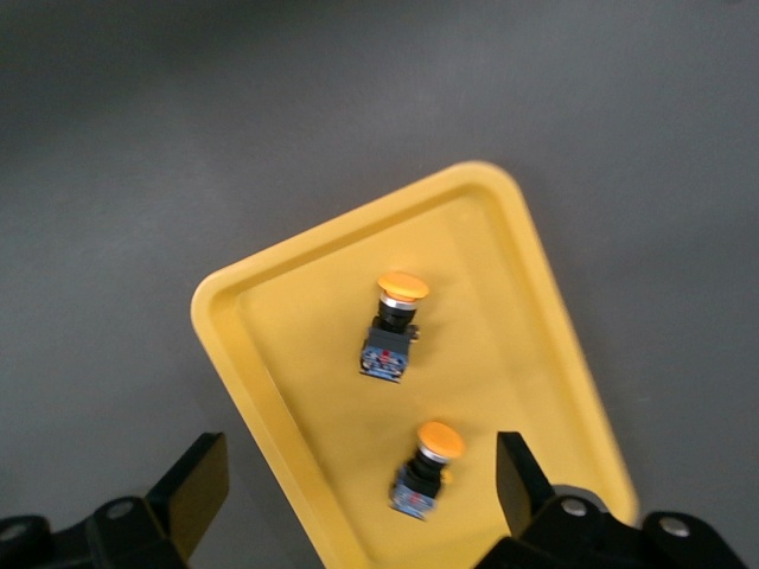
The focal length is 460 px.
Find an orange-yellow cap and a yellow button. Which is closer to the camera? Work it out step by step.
Orange-yellow cap: pixel (401, 287), depth ≈ 33.3 cm
Yellow button: pixel (439, 438), depth ≈ 37.0 cm
Depths: 33.3 < 37.0
Answer: orange-yellow cap
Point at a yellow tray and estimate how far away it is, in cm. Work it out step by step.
Position in the image: (282, 317)
Opposite edges: (263, 452), (573, 332)
Span in the image = sqrt((573 - 263)^2 + (452 - 332)^2) = 332 px
Real span ≈ 26.3 cm
Depth = focal length * real span / span in the image = 460 * 26.3 / 332 = 36.4 cm
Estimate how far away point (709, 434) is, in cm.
37.8
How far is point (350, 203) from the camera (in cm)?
35.7
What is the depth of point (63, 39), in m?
0.345
